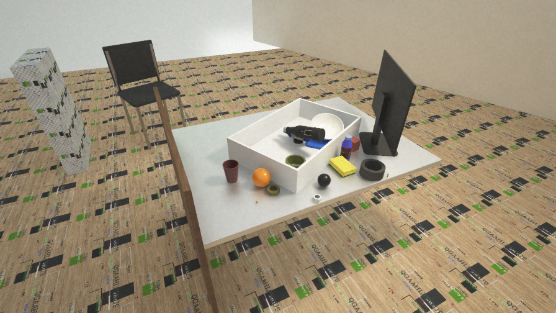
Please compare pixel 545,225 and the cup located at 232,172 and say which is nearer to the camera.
Should be the cup located at 232,172.
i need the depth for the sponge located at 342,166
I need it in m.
1.25 metres or so.
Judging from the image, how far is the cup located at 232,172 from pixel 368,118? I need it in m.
approx 0.99 metres
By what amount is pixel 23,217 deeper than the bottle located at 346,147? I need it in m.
Roughly 0.59 metres farther from the camera.
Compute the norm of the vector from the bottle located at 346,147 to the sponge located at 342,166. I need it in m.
Approximately 0.10 metres.
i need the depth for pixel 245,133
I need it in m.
1.36 metres, roughly.
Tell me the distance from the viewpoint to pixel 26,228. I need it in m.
Close to 1.81 metres.
